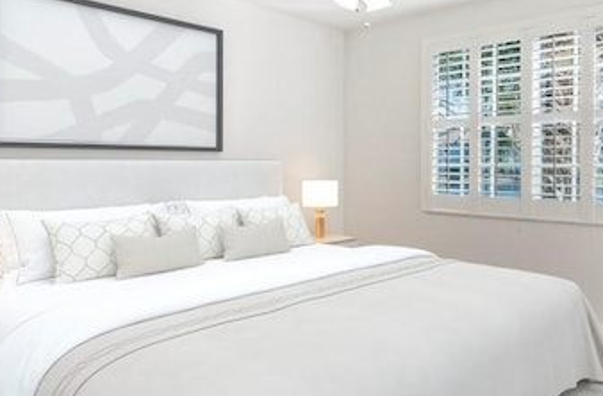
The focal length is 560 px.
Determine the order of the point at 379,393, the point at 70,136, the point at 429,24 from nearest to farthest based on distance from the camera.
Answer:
the point at 379,393 → the point at 70,136 → the point at 429,24

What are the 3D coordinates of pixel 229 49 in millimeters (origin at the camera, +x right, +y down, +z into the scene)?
(-576, -1201, 4422)

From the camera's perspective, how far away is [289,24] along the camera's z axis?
490cm

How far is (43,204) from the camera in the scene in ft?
11.0

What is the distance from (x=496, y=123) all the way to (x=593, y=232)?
1074 millimetres

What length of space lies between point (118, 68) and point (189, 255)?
149cm

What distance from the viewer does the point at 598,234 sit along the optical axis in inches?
153

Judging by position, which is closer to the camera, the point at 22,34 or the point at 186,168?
the point at 22,34

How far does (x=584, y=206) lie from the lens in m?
3.91

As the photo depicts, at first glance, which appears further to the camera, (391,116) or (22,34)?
(391,116)

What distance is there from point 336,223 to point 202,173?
1.78 meters

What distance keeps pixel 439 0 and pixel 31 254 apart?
349 cm

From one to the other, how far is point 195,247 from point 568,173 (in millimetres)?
2702

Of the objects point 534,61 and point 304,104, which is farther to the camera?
point 304,104

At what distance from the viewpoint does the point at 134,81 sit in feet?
12.6

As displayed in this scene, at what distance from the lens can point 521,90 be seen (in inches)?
164

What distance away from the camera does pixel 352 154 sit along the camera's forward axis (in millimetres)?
5477

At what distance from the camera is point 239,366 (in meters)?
1.68

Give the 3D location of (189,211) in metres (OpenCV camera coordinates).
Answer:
(-0.73, 0.08, 3.70)

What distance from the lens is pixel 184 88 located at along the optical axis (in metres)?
4.11

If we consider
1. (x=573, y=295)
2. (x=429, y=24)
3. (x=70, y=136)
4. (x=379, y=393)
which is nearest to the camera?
(x=379, y=393)

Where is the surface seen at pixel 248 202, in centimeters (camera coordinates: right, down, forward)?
(-38, 3, 404)

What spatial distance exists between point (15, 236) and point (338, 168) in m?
3.16
